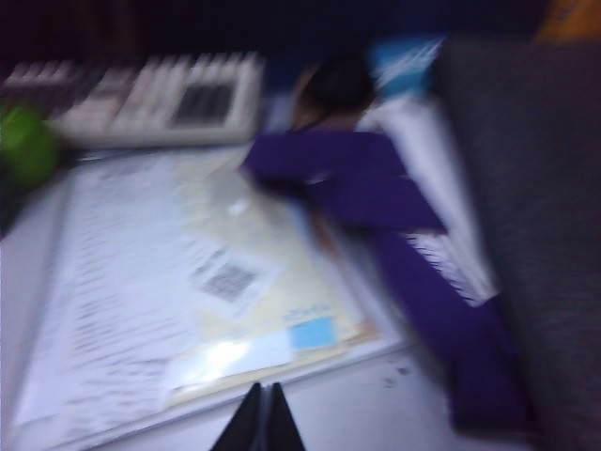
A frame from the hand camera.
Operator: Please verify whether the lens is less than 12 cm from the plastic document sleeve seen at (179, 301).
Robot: no
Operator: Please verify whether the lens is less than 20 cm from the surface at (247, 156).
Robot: no
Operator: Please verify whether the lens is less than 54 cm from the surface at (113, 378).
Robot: yes
